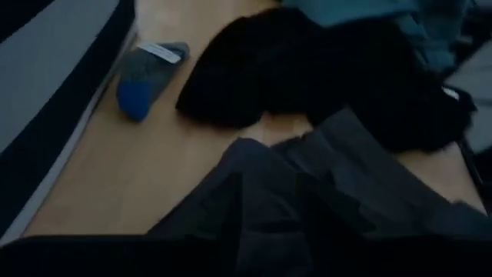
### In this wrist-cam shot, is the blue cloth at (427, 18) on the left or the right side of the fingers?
Right, no doubt.

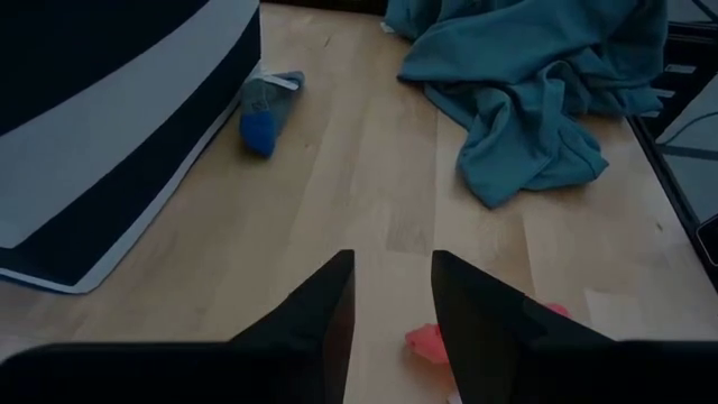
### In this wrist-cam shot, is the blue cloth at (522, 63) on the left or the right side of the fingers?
Right, no doubt.

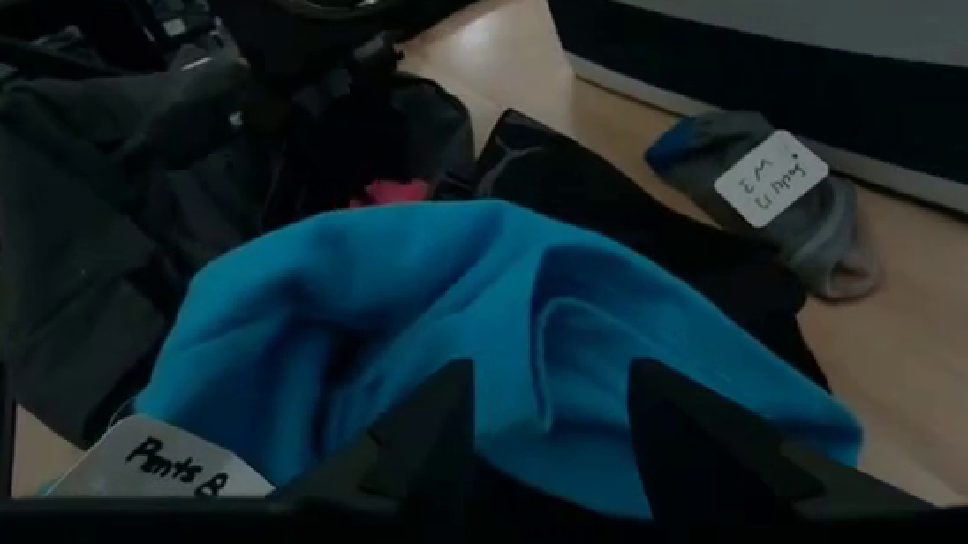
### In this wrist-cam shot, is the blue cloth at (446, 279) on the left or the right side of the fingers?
Left, no doubt.

